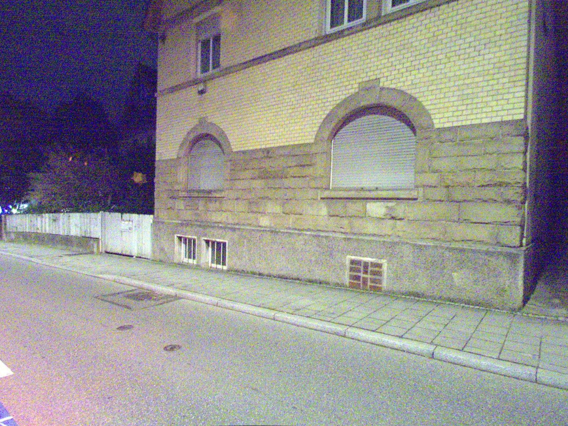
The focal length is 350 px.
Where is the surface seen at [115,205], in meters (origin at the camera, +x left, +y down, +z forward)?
(8.79, -0.40, 17.84)

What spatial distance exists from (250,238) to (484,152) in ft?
16.0

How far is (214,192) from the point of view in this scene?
8.97m

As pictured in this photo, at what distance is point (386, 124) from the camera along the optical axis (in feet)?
21.6

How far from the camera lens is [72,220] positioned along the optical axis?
14.3m

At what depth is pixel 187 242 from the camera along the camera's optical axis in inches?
399

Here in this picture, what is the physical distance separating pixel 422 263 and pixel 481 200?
1.27 meters

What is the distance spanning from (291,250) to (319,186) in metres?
1.43

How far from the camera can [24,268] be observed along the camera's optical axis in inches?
391

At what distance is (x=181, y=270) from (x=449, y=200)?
20.6 ft

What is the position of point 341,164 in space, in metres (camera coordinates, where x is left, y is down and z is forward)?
(-1.13, -0.94, 7.10)

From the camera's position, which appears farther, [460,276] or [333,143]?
[333,143]

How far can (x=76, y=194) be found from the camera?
16.1m

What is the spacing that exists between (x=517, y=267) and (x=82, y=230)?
14159 millimetres

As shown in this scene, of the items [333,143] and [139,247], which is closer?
[333,143]

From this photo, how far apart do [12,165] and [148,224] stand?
74.2 feet

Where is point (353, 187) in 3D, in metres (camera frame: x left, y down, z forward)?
(-1.32, -0.48, 6.95)

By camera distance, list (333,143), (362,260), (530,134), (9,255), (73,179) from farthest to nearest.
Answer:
(73,179) > (9,255) > (333,143) > (362,260) > (530,134)

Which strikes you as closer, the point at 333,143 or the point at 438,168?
the point at 438,168

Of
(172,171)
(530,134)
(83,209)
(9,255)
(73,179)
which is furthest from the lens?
(73,179)

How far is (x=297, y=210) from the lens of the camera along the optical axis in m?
7.47

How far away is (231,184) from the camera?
28.4 feet

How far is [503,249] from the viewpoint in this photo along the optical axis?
5282 millimetres
